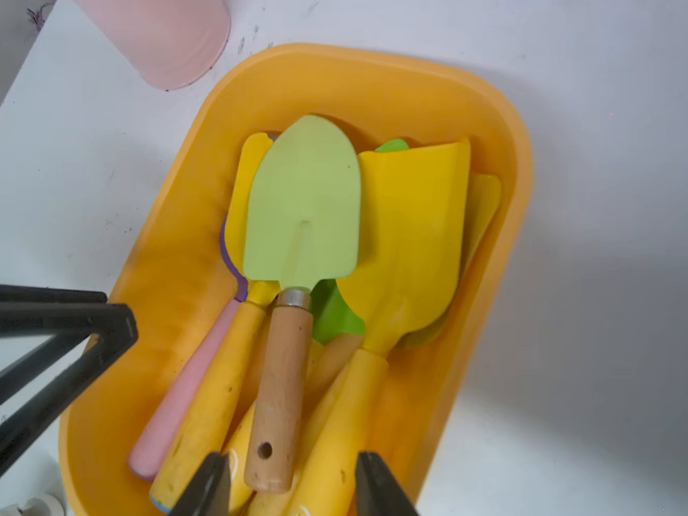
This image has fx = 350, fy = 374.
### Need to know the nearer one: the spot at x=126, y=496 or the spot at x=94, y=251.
The spot at x=126, y=496

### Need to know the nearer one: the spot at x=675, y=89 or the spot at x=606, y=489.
The spot at x=606, y=489

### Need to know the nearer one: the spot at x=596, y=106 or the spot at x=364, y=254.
The spot at x=364, y=254

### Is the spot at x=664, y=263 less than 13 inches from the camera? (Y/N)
Y

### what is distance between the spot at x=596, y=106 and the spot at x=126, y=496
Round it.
12 inches

